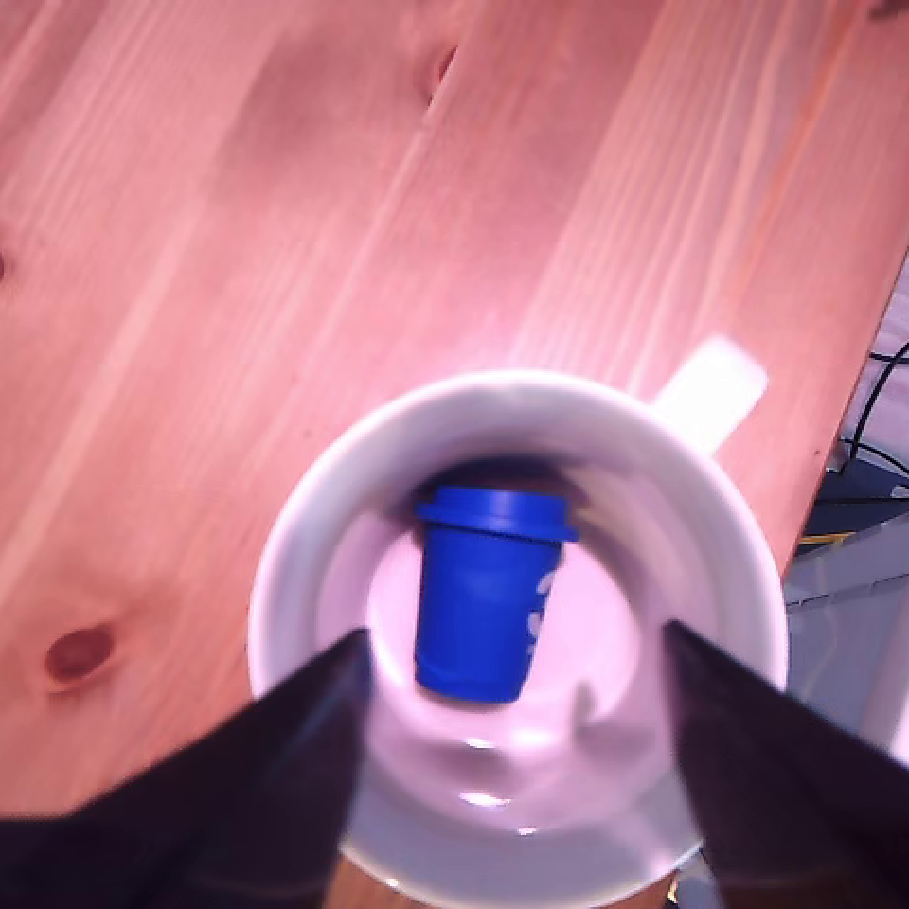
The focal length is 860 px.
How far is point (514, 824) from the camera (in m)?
0.151
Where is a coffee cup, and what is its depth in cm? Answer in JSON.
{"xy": [311, 550], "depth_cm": 14.1}
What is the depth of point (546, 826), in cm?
14.9
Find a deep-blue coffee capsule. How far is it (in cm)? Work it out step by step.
Pixel: (483, 591)
Endpoints: (481, 705), (499, 490)
Apparent span = sqrt((499 - 481)^2 + (705 - 490)^2) = 216 px
Physical span ≈ 4.6 cm
Distance from the camera = focal length * physical span / apparent span = 860 * 4.6 / 216 = 18.3 cm
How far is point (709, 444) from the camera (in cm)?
22.2
